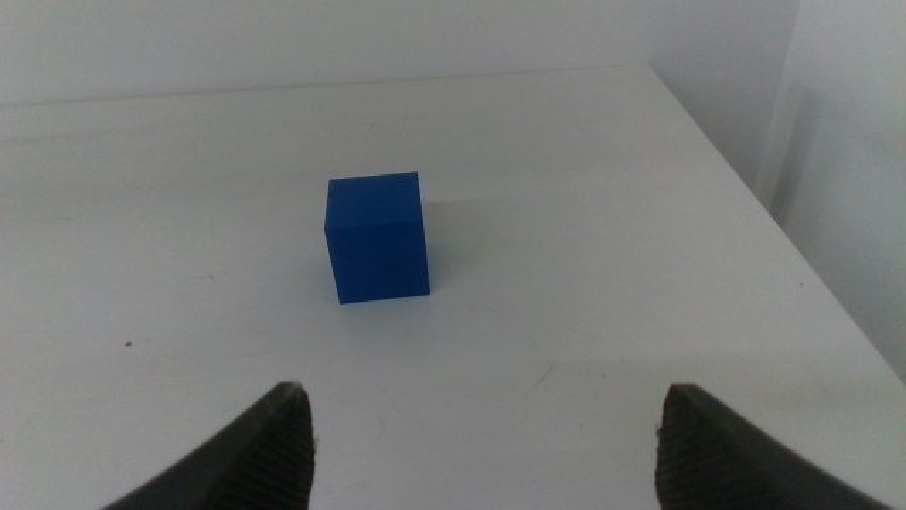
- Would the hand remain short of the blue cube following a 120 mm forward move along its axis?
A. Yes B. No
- A
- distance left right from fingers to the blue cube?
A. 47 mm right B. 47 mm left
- B
